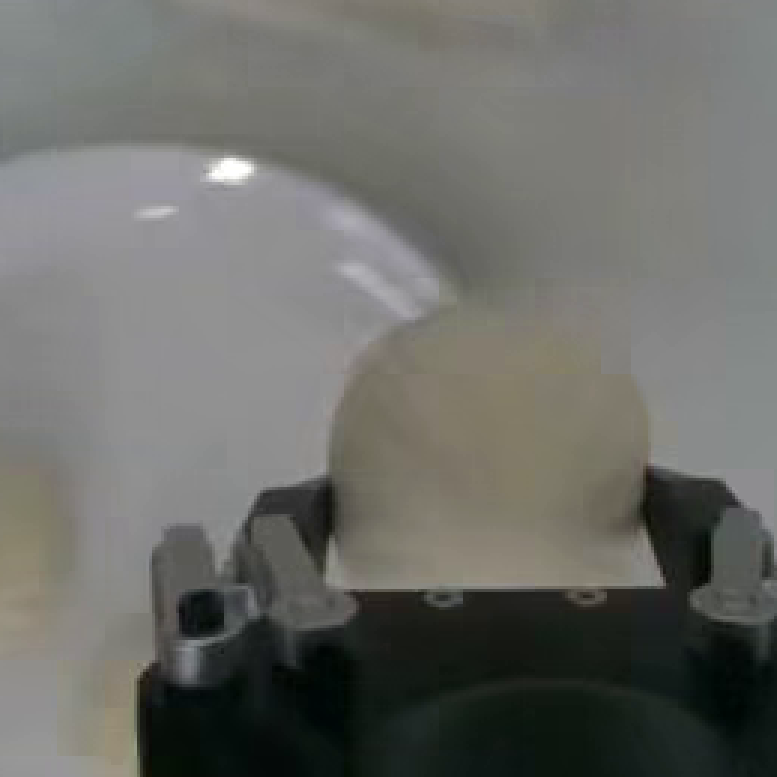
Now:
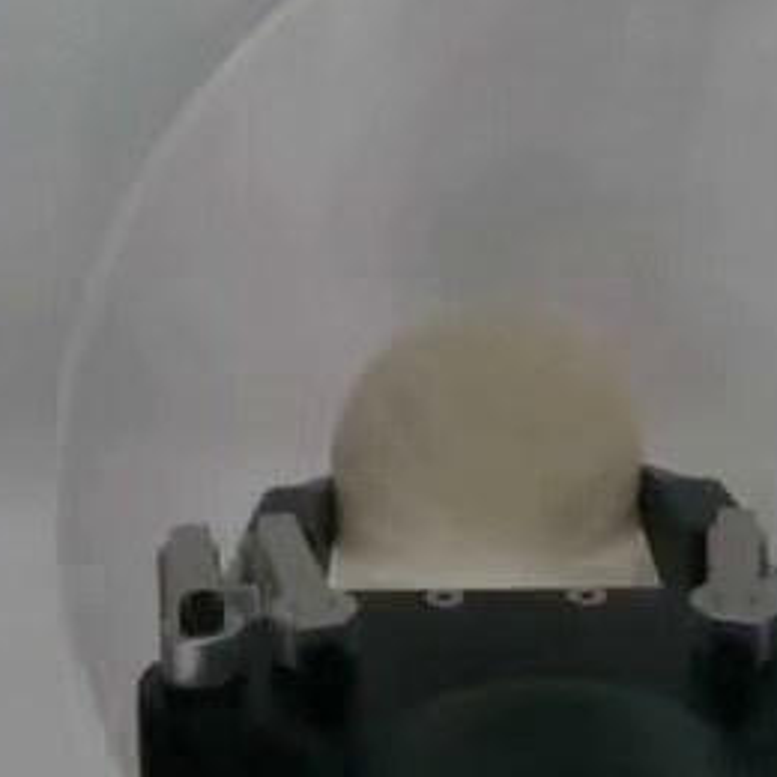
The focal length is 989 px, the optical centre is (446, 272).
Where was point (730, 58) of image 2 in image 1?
[210, 262]
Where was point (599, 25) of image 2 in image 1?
[107, 243]
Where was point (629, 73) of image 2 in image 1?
[134, 274]
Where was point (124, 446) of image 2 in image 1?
out of view
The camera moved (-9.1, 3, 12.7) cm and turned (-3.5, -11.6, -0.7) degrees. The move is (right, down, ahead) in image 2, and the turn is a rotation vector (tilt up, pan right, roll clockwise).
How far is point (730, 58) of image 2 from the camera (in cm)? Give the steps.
Match in image 1: (210, 262)
Lens distortion: small
Corrected for the turn = (210, 262) rotated by (3.5, 11.6, 0.7) degrees = (415, 201)
Disparity in x = 415 − 730 = -315 px
Pixels from centre = 415 − 446 = -31 px
Depth = (focal length × move right − pixels from centre × move ahead) ÷ disparity = (989 × (-9.1) − (-31) × 12.7) ÷ (-315) = (-8999.9 − (-393.7)) ÷ (-315) = -8606.2 ÷ (-315) = 27.3 cm
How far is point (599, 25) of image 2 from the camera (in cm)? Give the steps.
Match in image 1: (107, 243)
Lens distortion: small
Corrected for the turn = (107, 243) rotated by (3.5, 11.6, 0.7) degrees = (319, 182)
Disparity in x = 319 − 599 = -280 px
Pixels from centre = 319 − 446 = -127 px
Depth = (focal length × move right − pixels from centre × move ahead) ÷ disparity = (989 × (-9.1) − (-127) × 12.7) ÷ (-280) = (-8999.9 − (-1612.9)) ÷ (-280) = -7387 ÷ (-280) = 26.4 cm
